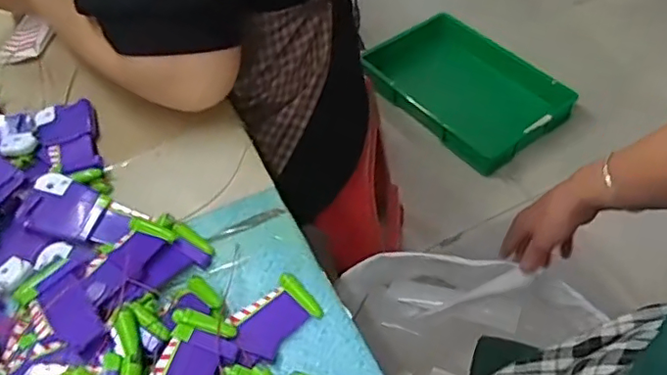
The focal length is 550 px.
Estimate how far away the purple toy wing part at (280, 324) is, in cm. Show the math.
Endpoints: (239, 358), (315, 299)
Real size ≈ 7.1 cm
Size in pixels = √((315 - 239)² + (358 - 299)²) = 96 px
Depth = focal length × real size / size in pixels = 550 × 7.1 / 96 = 40.7 cm
